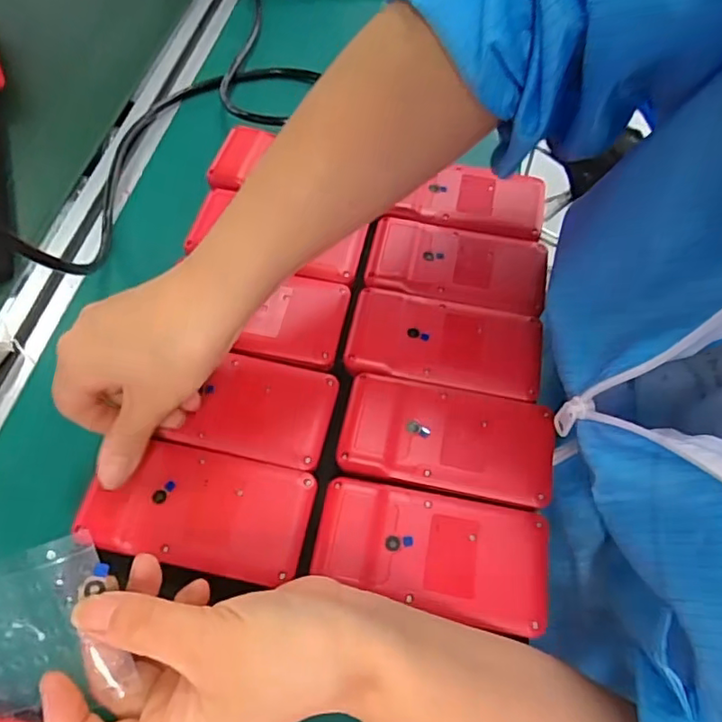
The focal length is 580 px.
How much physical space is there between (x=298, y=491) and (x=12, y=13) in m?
0.919

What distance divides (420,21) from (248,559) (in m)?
0.263

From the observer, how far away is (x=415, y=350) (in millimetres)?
357

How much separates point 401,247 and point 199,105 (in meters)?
0.246

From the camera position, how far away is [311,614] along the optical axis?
230mm

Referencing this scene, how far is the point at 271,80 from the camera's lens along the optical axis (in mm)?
526

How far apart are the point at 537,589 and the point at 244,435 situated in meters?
0.177

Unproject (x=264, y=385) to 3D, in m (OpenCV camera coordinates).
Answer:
(-0.058, 0.015, 0.346)

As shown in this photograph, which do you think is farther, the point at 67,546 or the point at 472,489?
the point at 472,489

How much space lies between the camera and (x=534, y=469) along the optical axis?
323mm

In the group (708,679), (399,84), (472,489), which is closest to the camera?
(708,679)

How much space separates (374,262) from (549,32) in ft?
0.591

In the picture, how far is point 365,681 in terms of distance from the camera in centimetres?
23.0

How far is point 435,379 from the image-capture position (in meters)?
0.348

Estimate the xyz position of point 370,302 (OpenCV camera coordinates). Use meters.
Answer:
(0.006, -0.038, 0.374)

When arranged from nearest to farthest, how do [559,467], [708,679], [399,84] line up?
[708,679]
[399,84]
[559,467]

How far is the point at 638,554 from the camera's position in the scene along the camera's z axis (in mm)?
258

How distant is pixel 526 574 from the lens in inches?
11.54

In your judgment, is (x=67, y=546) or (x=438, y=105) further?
(x=438, y=105)

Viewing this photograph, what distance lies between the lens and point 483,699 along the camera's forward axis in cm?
24.1

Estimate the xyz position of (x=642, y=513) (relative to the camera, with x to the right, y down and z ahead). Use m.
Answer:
(0.129, 0.070, 0.265)

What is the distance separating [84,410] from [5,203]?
25.2cm

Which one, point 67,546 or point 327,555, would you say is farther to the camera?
point 327,555
